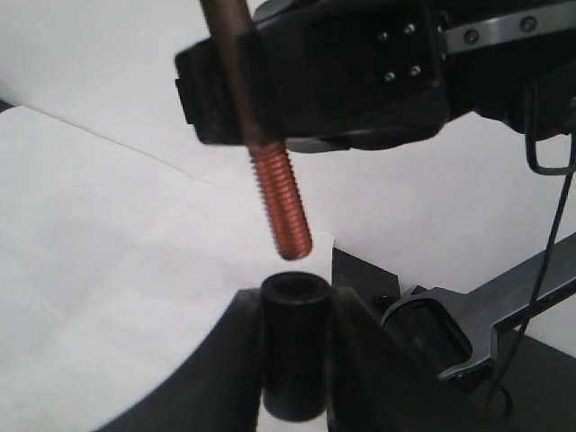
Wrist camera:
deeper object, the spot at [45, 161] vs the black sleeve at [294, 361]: spot at [45, 161]
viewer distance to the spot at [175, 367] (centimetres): 46.8
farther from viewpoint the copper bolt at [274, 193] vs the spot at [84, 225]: spot at [84, 225]
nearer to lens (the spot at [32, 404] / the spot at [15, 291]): spot at [32, 404]
